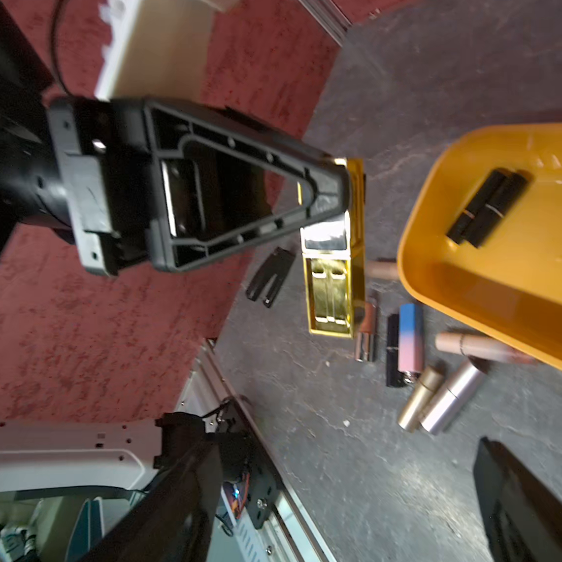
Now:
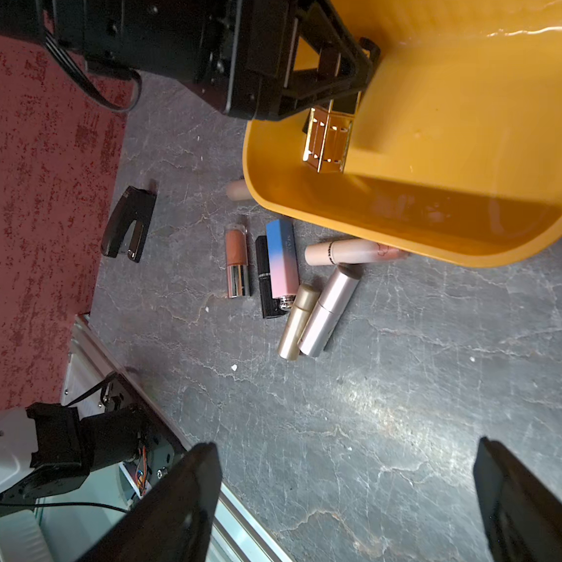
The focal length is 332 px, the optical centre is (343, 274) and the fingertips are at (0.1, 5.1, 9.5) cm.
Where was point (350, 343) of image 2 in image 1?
[470, 430]
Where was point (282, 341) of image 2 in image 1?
[403, 412]
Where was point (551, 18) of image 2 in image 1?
out of view
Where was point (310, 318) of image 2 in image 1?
[434, 398]
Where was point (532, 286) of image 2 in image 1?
out of view
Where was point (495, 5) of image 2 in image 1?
out of view
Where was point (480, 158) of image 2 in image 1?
out of view
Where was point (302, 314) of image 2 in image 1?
[426, 393]
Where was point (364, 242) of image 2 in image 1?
[497, 342]
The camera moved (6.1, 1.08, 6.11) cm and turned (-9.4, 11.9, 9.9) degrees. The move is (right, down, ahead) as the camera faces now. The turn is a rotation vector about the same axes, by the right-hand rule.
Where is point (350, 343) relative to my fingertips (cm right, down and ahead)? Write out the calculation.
In image 1: (470, 430)
Lens distortion: small
With the camera's turn undone = (470, 430) rotated by (9.4, -11.9, -9.9) degrees = (409, 345)
Parallax in x = 409 - 350 = 59 px
Pixels from centre = 409 - 343 = 66 px
Depth = (focal length · move right - pixels from centre · move ahead) / parallax = (332 · 6.1 - 66 · 6.11) / 59 = (2025.2 - 403.26) / 59 = 1621.94 / 59 = 27.5 cm
Right of the camera ≈ 0.6 cm
Down from the camera ≈ 5.3 cm
Offset = (right, down, depth) - fingertips = (0.6, 5.3, 27.5) - (0.1, 5.1, 9.5) = (0.5, 0.2, 18.0) cm
Would closing now pinch that exact spot? no
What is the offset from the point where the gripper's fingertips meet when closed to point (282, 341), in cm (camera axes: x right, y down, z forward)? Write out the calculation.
In image 1: (403, 412)
Lens distortion: small
With the camera's turn undone = (403, 412) rotated by (9.4, -11.9, -9.9) degrees = (349, 344)
Parallax in x = 349 - 282 = 67 px
Pixels from centre = 349 - 343 = 6 px
Depth = (focal length · move right - pixels from centre · move ahead) / parallax = (332 · 6.1 - 6 · 6.11) / 67 = (2025.2 - 36.66) / 67 = 1988.54 / 67 = 29.7 cm
Right of the camera ≈ -5.4 cm
Down from the camera ≈ 5.6 cm
Offset = (right, down, depth) - fingertips = (-5.4, 5.6, 29.7) - (0.1, 5.1, 9.5) = (-5.5, 0.5, 20.2) cm
Would closing now pinch that exact spot? no
